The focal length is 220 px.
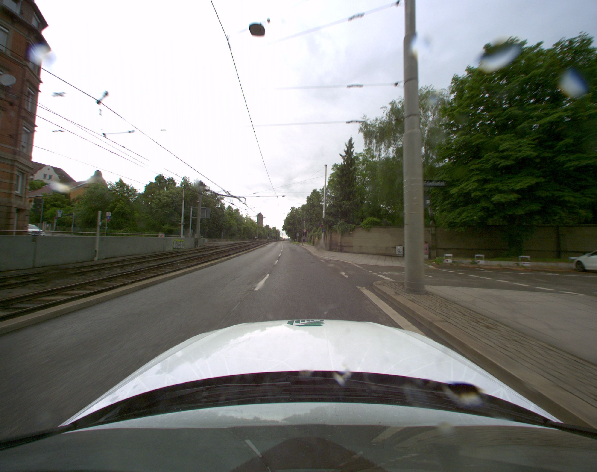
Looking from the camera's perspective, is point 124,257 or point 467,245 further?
point 467,245

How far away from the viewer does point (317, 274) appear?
9.25 m

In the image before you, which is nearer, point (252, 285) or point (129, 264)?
point (252, 285)

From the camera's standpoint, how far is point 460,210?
52.6 ft

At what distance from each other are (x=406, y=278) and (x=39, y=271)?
14.4 metres

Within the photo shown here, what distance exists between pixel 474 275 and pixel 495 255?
43.0 feet

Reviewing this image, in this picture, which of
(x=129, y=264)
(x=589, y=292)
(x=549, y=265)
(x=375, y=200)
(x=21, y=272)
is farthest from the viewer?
(x=375, y=200)

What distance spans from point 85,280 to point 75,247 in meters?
5.71

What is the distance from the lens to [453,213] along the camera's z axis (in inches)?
651

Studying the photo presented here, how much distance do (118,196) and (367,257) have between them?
44.3 metres

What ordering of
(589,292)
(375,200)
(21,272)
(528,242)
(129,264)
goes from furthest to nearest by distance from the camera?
(375,200), (528,242), (129,264), (21,272), (589,292)

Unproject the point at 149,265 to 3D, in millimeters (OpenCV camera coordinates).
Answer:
(-8270, 1641, 12027)

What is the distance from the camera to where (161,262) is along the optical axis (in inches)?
525

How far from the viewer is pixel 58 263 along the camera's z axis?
37.0 ft

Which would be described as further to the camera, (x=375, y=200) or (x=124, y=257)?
(x=375, y=200)

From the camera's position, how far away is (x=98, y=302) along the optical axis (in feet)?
17.3

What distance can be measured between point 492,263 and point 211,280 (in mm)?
18395

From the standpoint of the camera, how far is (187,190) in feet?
163

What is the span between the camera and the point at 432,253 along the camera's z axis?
20.4m

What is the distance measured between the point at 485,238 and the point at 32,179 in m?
39.2

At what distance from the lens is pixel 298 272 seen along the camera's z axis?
9.55 metres

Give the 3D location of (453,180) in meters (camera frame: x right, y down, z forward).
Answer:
(12.14, -4.33, 17.99)

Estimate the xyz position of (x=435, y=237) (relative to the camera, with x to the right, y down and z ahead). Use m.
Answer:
(12.13, 0.22, 20.41)
